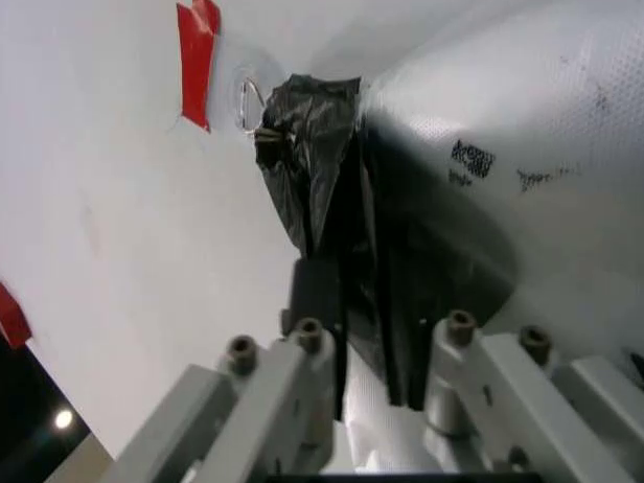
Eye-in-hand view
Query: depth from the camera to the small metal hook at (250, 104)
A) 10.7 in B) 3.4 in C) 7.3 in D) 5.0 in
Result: C
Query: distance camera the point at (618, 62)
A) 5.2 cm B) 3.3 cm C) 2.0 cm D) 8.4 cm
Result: D
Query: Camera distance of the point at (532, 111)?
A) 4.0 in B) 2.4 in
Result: A
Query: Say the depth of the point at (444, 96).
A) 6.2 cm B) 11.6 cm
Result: B
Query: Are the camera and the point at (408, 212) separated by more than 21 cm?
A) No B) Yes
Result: A
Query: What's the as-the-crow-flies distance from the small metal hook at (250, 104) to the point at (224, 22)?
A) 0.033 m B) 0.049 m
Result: A
